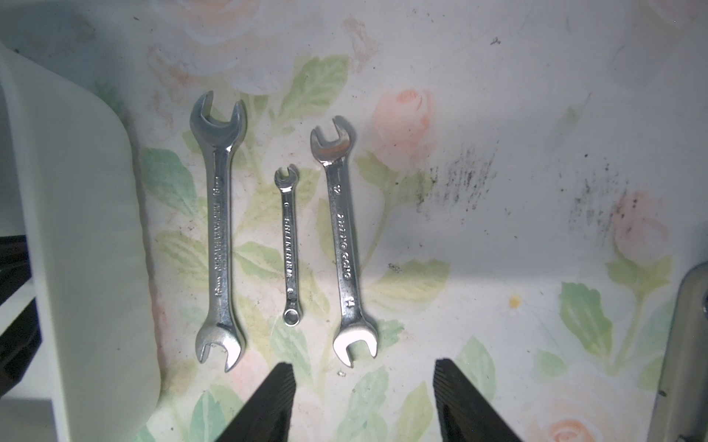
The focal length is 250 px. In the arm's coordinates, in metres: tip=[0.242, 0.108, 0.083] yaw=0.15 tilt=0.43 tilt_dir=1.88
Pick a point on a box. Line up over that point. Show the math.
Box: at (87, 229)
Where the gripper would land: (365, 302)
Error right in the image ≈ -0.140 m
Error up in the image ≈ 0.048 m
Image right, in the arm's axes = (cos(yaw), sin(yaw)) = (cos(0.15), sin(0.15)) = (0.989, 0.149)
Image up, in the arm's axes = (-sin(yaw), cos(yaw)) = (-0.149, 0.989)
Move = error right · image right + error up · image up = -0.140 · (0.989, 0.149) + 0.048 · (-0.149, 0.989) = (-0.146, 0.027) m
Target = tip + move = (0.242, 0.108) + (-0.146, 0.027) = (0.096, 0.135) m
Distance to move = √((-0.146)² + 0.027²) = 0.148 m
Already lined up (within 0.02 m)? 0.148 ≥ 0.02, so no
